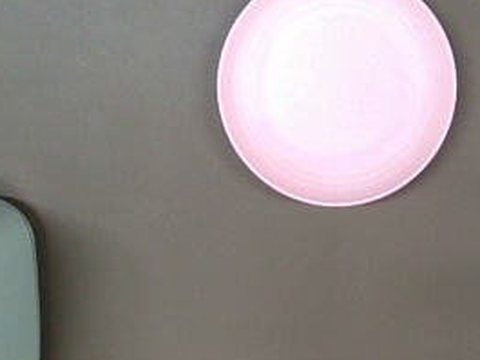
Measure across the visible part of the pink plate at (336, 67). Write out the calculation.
Actual size ≈ 19.9 cm
Opposite edges: (218, 85), (455, 85)
Size in pixels = 455 - 218 = 237 px
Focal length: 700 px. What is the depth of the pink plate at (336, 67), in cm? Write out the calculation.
Distance = focal length · actual size / size in pixels = 700 · 19.9 / 237 = 58.8 cm
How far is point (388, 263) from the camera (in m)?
0.63
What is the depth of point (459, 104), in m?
0.60
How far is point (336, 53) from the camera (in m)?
0.60
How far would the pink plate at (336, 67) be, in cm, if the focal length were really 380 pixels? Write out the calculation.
Distance = focal length · actual size / size in pixels = 380 · 19.9 / 237 = 31.9 cm
